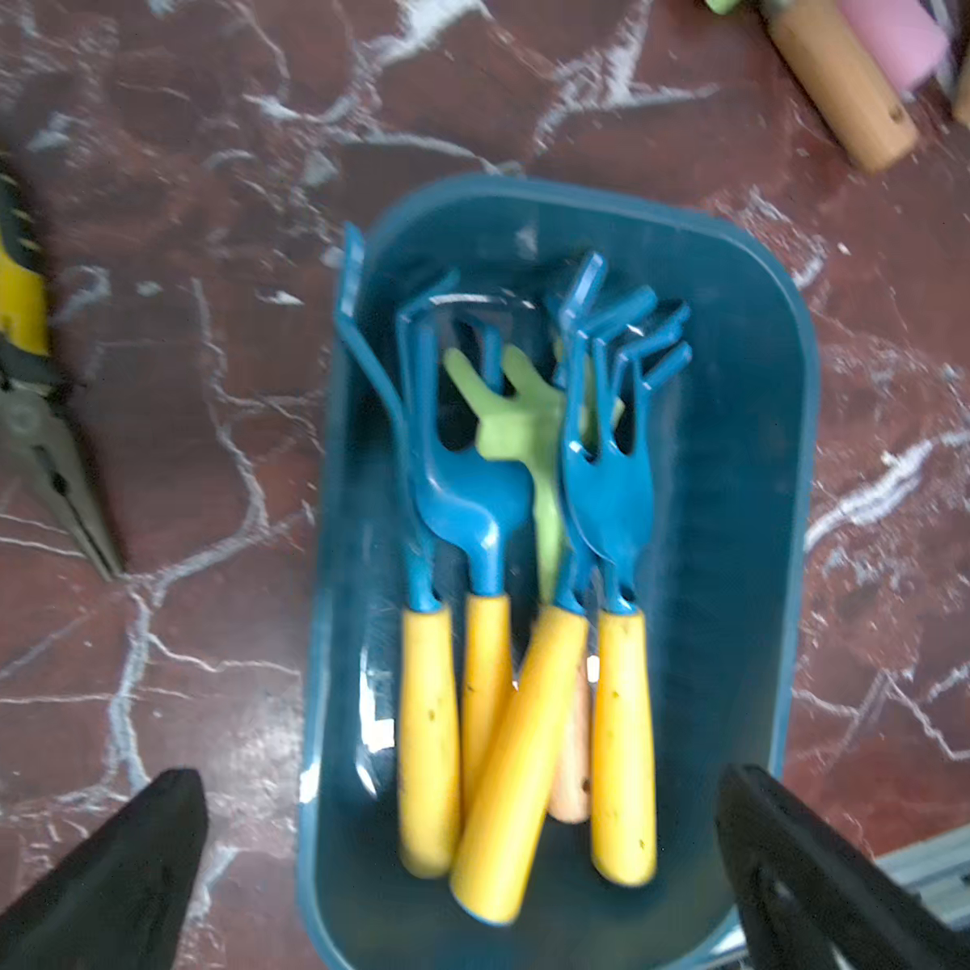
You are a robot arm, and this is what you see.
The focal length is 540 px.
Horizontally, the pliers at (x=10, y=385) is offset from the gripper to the left.
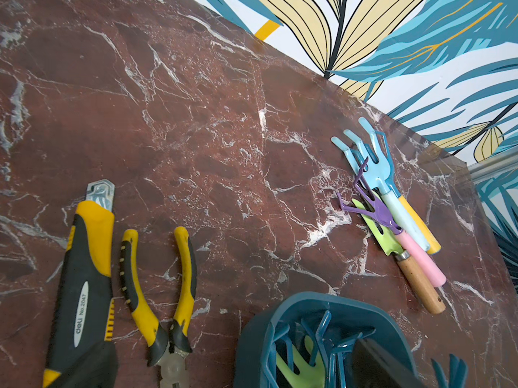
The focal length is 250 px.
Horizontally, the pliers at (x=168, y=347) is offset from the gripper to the left.
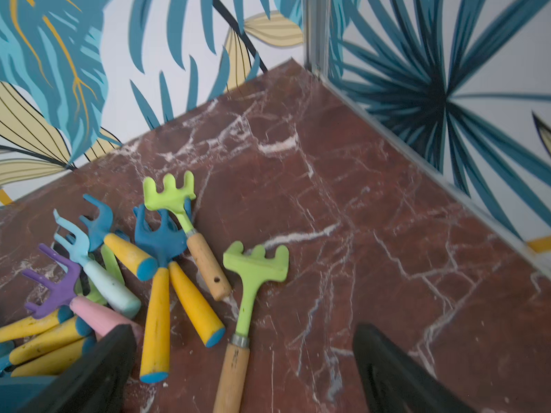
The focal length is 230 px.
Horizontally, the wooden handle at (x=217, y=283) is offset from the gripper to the left.
